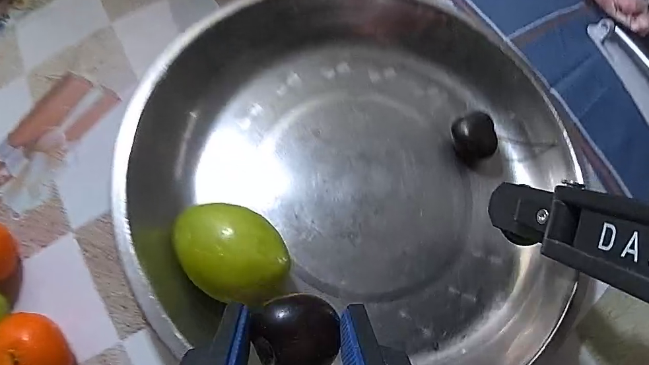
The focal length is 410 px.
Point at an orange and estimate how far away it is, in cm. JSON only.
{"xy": [32, 360], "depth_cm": 13.5}
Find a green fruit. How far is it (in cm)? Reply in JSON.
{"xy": [230, 250], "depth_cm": 15.3}
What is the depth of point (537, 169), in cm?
19.8
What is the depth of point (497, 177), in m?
0.207
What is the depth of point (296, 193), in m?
0.199
